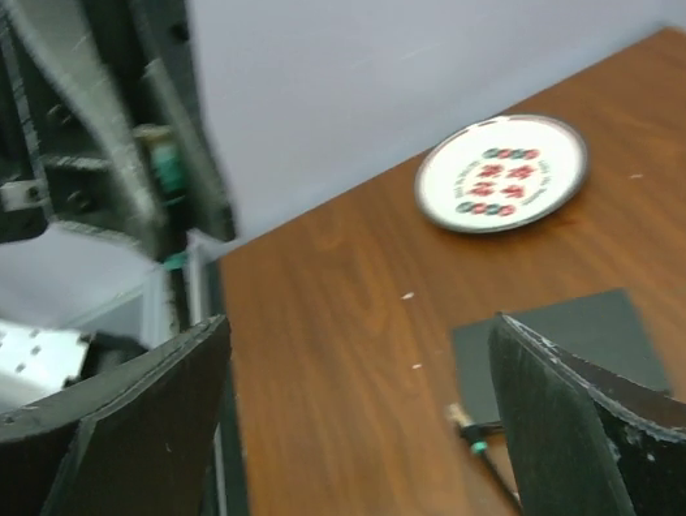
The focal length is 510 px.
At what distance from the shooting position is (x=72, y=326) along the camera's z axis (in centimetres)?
76.9

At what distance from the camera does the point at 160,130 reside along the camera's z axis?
0.156m

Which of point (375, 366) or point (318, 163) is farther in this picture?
point (318, 163)

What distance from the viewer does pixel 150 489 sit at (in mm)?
92

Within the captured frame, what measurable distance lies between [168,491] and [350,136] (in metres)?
0.646

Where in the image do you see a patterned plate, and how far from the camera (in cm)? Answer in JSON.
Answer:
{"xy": [501, 176], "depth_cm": 60.9}

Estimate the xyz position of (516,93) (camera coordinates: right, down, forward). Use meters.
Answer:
(0.244, -0.232, 0.713)

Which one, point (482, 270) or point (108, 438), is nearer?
point (108, 438)

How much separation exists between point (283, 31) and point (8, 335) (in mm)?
425

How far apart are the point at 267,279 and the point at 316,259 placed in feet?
0.232

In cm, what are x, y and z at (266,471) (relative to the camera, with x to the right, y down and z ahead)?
(-7.3, 20.4, 48.9)

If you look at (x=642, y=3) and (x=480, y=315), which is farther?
(x=642, y=3)

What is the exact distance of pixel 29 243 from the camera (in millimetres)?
698

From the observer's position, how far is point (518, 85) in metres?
0.714

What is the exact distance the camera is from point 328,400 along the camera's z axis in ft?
1.682

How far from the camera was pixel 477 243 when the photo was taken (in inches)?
22.33

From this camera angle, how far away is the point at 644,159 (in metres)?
0.545

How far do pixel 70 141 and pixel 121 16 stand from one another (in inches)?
1.82

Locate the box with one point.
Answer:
[573,342]
